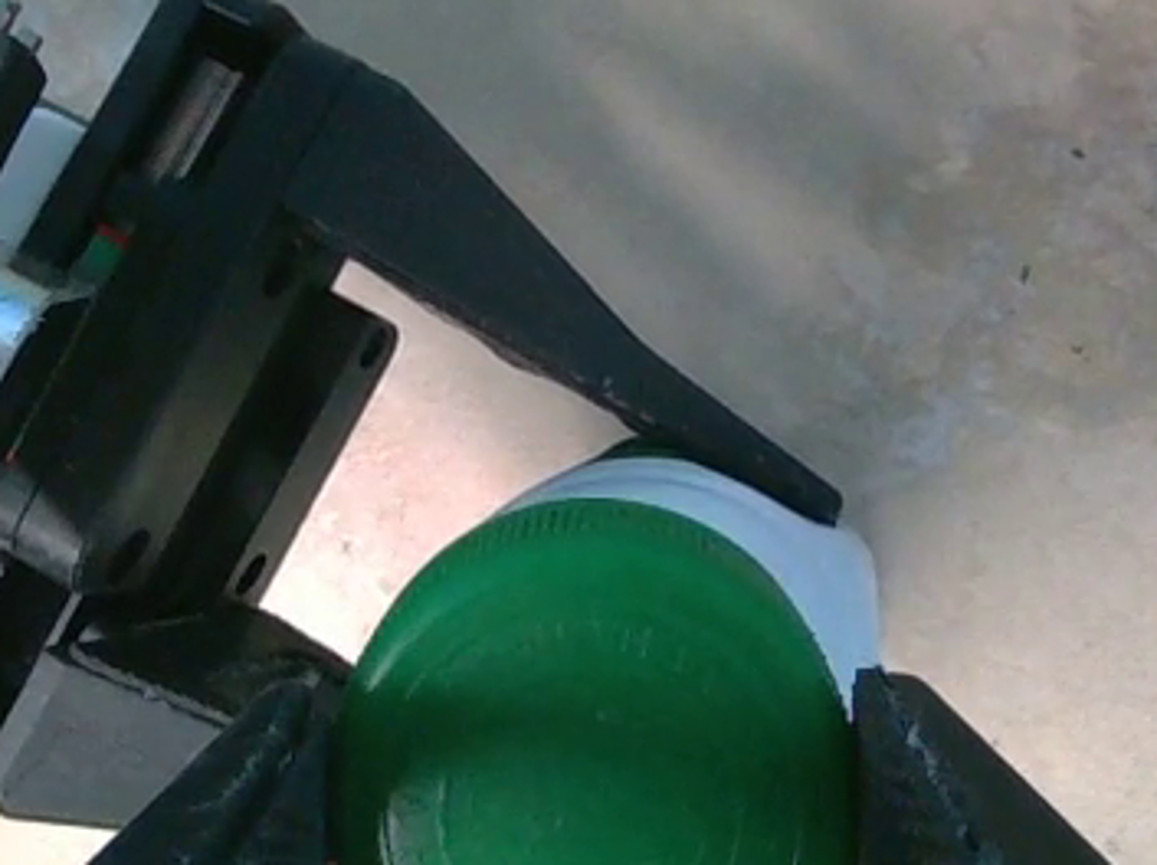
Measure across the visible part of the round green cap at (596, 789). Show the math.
Physical span ≈ 3.7 cm
Edges: (335, 789), (850, 789)
Span in the image = 850 - 335 = 515 px
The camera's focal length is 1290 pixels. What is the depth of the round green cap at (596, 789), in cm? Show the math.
Distance from the camera = focal length · physical span / span in the image = 1290 · 3.7 / 515 = 9.3 cm
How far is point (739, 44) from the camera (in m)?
0.31
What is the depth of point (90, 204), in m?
0.15
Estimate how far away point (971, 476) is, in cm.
29.0
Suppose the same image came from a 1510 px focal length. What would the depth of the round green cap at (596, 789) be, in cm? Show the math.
Distance from the camera = focal length · physical span / span in the image = 1510 · 3.7 / 515 = 10.8 cm
